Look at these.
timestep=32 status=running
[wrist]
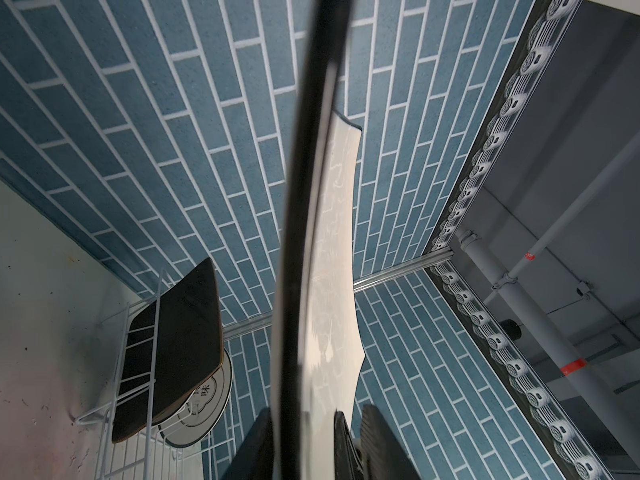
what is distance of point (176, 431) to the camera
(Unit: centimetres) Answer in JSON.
{"result_cm": 45.8}
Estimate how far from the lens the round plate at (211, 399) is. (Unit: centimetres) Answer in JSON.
{"result_cm": 46.6}
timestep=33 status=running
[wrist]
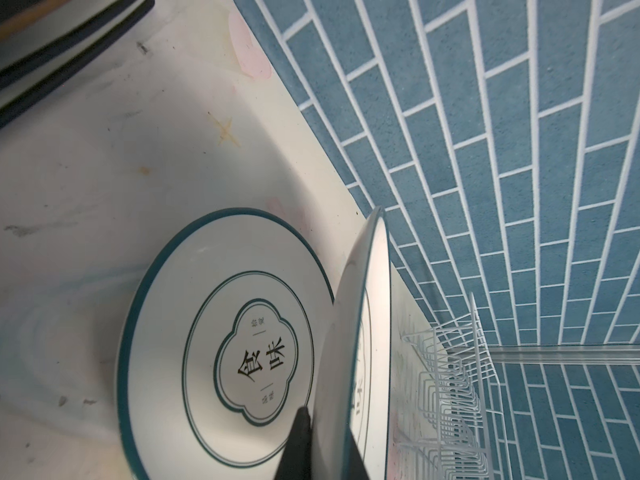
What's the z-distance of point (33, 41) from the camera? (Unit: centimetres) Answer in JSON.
{"result_cm": 9.9}
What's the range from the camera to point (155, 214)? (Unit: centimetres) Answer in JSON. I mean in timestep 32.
{"result_cm": 49.7}
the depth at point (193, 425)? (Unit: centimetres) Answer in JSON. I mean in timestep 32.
{"result_cm": 45.4}
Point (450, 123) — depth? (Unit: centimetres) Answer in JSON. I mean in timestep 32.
{"result_cm": 58.8}
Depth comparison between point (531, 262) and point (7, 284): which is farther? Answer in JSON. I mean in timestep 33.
{"result": "point (531, 262)"}
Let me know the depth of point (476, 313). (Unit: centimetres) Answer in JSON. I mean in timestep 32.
{"result_cm": 88.3}
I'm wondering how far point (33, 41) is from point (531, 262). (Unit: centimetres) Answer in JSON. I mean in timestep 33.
{"result_cm": 59.7}
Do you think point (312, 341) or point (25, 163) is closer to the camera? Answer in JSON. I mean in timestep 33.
{"result": "point (25, 163)"}
